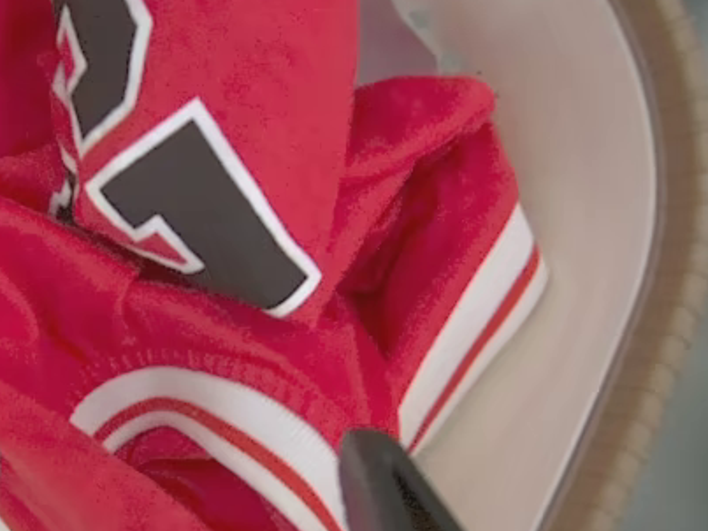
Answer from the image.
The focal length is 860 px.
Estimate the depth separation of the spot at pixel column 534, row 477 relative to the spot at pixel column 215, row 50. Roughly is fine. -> 3cm
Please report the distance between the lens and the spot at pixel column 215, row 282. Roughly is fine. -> 16cm
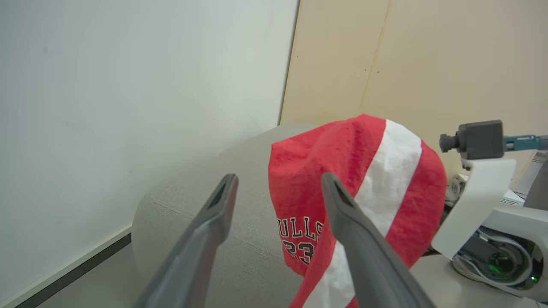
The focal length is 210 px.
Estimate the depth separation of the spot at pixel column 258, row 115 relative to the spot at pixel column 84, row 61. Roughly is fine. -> 92cm
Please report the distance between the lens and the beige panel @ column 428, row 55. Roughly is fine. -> 130cm
